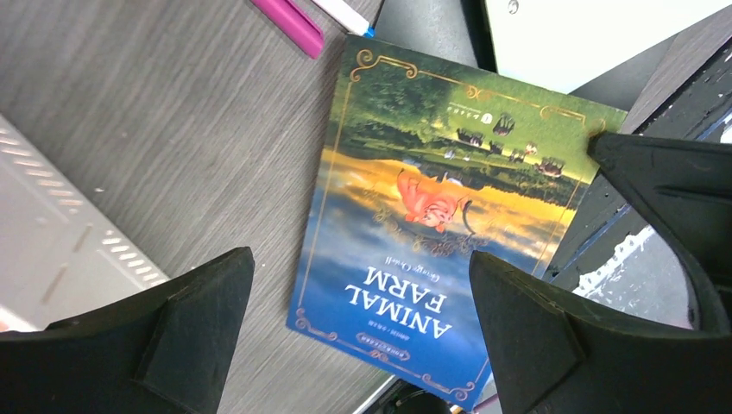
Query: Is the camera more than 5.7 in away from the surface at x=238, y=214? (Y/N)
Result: Y
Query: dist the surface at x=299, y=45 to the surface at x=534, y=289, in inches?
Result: 6.5 in
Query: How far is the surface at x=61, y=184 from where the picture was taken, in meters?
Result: Somewhere near 0.194 m.
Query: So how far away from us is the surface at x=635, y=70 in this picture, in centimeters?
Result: 27.3 cm, roughly.
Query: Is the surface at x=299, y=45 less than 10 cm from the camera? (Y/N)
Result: N
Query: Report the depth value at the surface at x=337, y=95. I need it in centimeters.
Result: Maybe 20.9 cm.
